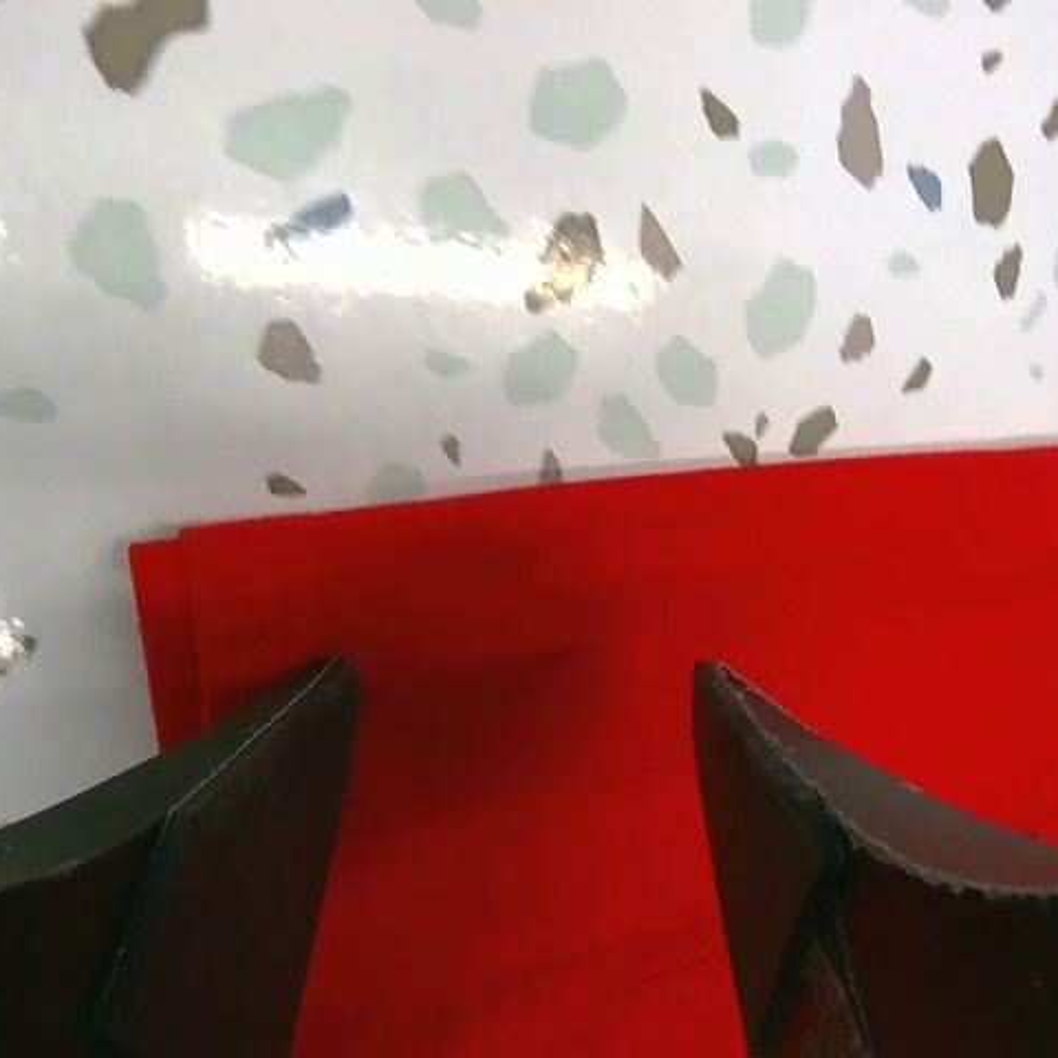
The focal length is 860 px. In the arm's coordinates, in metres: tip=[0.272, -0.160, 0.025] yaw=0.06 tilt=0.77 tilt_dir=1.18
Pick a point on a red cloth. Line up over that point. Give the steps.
Red cloth: pixel (1017, 627)
Spot straight below the gripper: (490, 653)
Gap right in the picture ≈ 0.144 m
Gap up in the picture ≈ -0.010 m (measured parallel to the ground, though from here the point appears above the landing spot)
Picture right, in the arm's axes = (cos(yaw), sin(yaw)) = (cos(0.06), sin(0.06)) = (0.998, 0.060)
Picture up, in the arm's axes = (-sin(yaw), cos(yaw)) = (-0.060, 0.998)
Move = gap right × picture right + gap up × picture up = 0.144 × (0.998, 0.060) + (-0.010) × (-0.060, 0.998) = (0.144, -0.001) m
Goal = tip + move = (0.272, -0.160) + (0.144, -0.001) = (0.416, -0.161) m
Distance to move = √(0.144² + (-0.001)²) = 0.144 m
Lined up to begin with (within 0.02 m)? 0.144 ≥ 0.02, so no
